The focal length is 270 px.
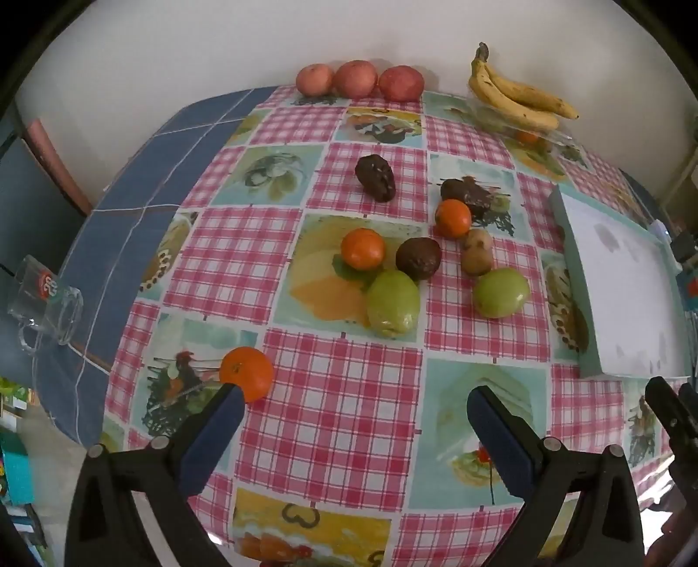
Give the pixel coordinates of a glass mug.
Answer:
(44, 301)

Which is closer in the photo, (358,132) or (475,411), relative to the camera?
(475,411)

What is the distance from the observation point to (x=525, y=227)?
241 millimetres

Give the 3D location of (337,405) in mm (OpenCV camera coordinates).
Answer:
(-12, 69, 179)

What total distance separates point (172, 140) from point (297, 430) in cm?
53.6

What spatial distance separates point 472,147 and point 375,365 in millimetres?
310

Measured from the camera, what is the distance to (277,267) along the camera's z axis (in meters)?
0.224

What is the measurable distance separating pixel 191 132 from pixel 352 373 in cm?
50.6

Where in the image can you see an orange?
[247, 373]

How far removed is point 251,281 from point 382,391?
5.53 inches

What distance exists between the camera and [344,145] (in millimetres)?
292

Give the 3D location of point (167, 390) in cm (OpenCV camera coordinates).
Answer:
(-15.9, 7.1, 18.1)

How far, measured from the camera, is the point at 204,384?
0.605 feet

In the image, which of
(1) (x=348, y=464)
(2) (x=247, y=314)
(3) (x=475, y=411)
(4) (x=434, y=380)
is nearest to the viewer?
(3) (x=475, y=411)

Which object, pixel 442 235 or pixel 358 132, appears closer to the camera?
pixel 442 235

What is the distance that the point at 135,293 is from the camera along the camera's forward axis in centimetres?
21.9

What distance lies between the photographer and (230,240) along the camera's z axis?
9.40 inches

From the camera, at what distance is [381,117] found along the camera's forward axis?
319 mm

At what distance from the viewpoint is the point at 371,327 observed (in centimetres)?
20.2
